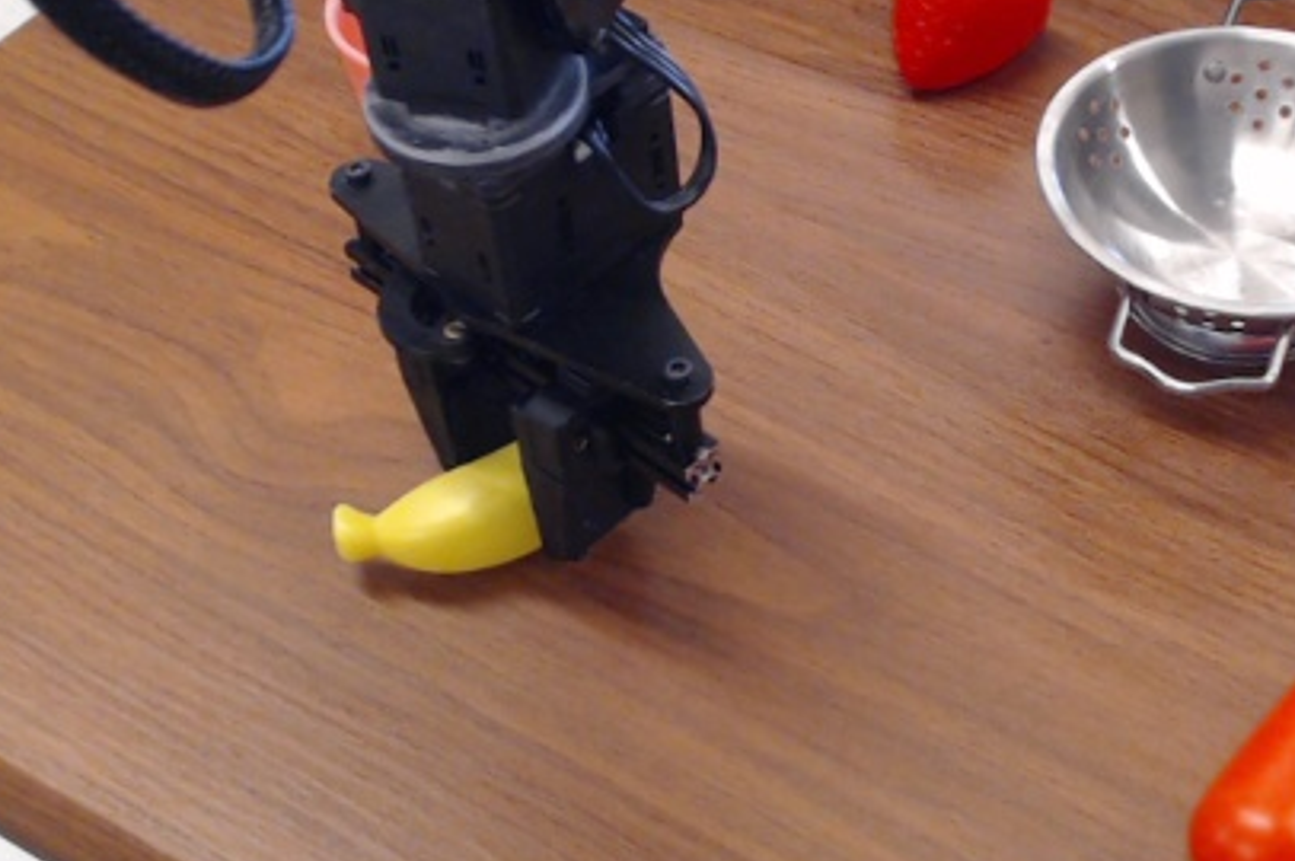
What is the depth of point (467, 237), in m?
0.359
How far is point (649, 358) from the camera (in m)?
0.362
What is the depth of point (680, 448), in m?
0.369
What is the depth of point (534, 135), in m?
0.338
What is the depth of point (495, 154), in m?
0.335
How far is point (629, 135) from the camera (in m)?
0.367
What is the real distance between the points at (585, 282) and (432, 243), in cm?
3.0
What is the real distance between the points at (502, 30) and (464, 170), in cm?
2.7
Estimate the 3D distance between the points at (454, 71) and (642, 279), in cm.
6.3
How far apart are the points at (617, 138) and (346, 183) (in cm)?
7.0
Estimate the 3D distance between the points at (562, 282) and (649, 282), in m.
0.017
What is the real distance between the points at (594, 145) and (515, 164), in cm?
2.5
